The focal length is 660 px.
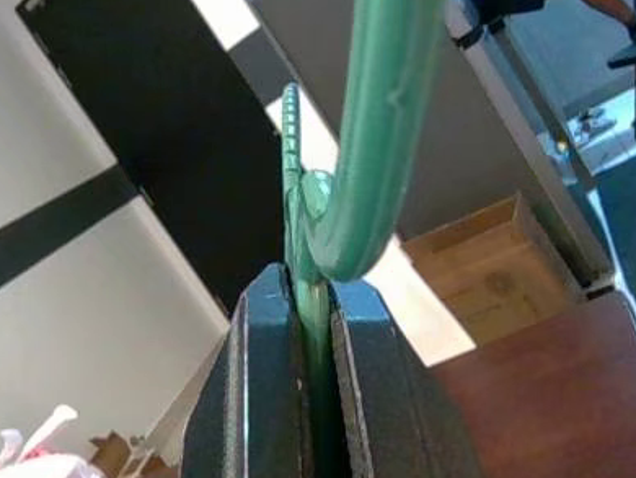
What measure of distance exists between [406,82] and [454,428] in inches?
1.56

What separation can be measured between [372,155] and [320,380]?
3.6 cm

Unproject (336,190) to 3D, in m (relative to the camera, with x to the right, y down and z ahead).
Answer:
(0.002, -0.005, 0.064)

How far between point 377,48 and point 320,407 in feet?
0.146

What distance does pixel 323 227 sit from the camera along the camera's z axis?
0.226 ft

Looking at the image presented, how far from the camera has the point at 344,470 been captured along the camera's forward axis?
77 mm

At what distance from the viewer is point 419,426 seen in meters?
0.073

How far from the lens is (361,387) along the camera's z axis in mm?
74

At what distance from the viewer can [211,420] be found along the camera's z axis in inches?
2.96

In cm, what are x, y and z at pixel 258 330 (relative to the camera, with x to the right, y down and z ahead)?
(-0.7, 1.1, 8.1)

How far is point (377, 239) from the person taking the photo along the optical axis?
66 millimetres

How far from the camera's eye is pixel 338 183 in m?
0.063

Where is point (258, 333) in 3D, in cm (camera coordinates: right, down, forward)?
(-0.7, 1.1, 8.0)

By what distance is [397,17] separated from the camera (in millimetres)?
58

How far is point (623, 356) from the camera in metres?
0.585
